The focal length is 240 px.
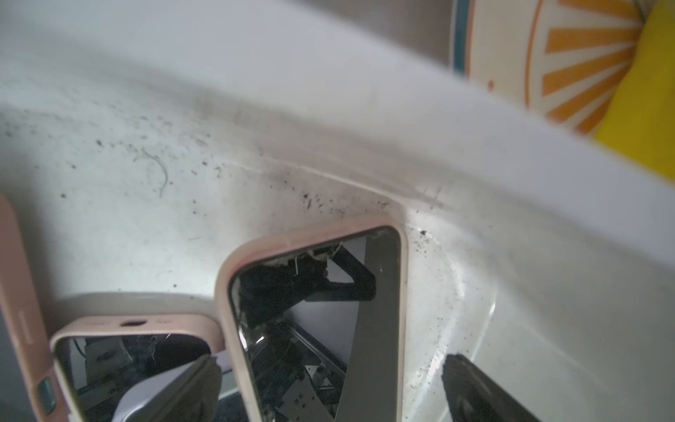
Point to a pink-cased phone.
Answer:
(317, 309)

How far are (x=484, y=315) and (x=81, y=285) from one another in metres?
0.211

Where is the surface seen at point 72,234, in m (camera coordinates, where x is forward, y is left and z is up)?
(0.104, 0.115, -0.005)

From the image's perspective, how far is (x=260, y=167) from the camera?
0.100 metres

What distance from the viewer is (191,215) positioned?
105 mm

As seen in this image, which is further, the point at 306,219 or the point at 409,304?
the point at 409,304

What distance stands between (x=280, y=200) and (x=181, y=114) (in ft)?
0.156

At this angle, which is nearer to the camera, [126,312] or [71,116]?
[71,116]

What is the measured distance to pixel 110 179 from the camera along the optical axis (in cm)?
9.7

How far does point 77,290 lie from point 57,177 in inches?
2.08

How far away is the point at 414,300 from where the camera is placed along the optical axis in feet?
0.428

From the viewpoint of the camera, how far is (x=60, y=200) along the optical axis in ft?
0.323

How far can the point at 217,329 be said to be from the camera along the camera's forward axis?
0.415 feet

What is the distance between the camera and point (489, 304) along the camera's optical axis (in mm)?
134

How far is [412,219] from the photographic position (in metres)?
0.114

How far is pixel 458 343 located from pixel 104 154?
19.7cm

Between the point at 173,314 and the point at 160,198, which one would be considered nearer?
the point at 160,198

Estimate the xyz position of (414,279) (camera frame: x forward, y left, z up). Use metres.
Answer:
(0.126, -0.043, -0.029)
